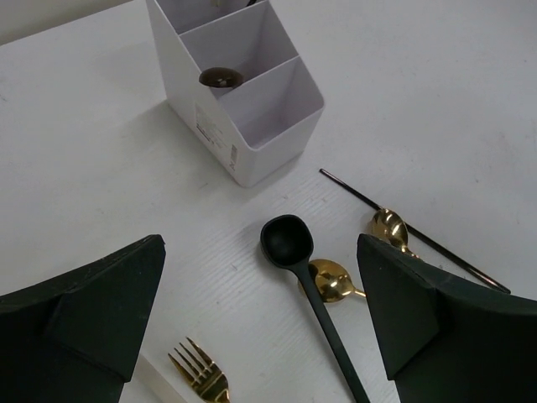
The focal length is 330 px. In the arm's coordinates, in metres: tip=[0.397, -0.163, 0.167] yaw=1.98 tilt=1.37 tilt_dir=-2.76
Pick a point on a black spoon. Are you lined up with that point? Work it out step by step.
Black spoon: pixel (286, 237)
Spot straight below the gripper: (240, 305)
Error right in the picture ≈ 0.039 m
Error up in the picture ≈ 0.059 m
Picture right, in the arm's axes = (cos(yaw), sin(yaw)) = (cos(1.98), sin(1.98)) = (-0.398, 0.917)
Picture up, in the arm's axes = (-sin(yaw), cos(yaw)) = (-0.917, -0.398)
Move = error right × picture right + error up × picture up = 0.039 × (-0.398, 0.917) + 0.059 × (-0.917, -0.398) = (-0.070, 0.012) m
Goal = tip + move = (0.397, -0.163) + (-0.070, 0.012) = (0.327, -0.151) m
Length of the move = √((-0.070)² + 0.012²) = 0.071 m
Lined up (within 0.02 m)? 0.071 ≥ 0.02, so no
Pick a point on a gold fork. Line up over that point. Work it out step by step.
Gold fork: pixel (207, 382)
Spot straight below the gripper: (240, 305)
Error right in the picture ≈ -0.023 m
Error up in the picture ≈ -0.059 m
Picture right, in the arm's axes = (cos(yaw), sin(yaw)) = (cos(1.98), sin(1.98)) = (-0.398, 0.917)
Picture up, in the arm's axes = (-sin(yaw), cos(yaw)) = (-0.917, -0.398)
Move = error right × picture right + error up × picture up = -0.023 × (-0.398, 0.917) + (-0.059) × (-0.917, -0.398) = (0.063, 0.002) m
Goal = tip + move = (0.397, -0.163) + (0.063, 0.002) = (0.460, -0.161) m
Length of the move = √(0.063² + 0.002²) = 0.063 m
Already lined up (within 0.02 m)? 0.063 ≥ 0.02, so no
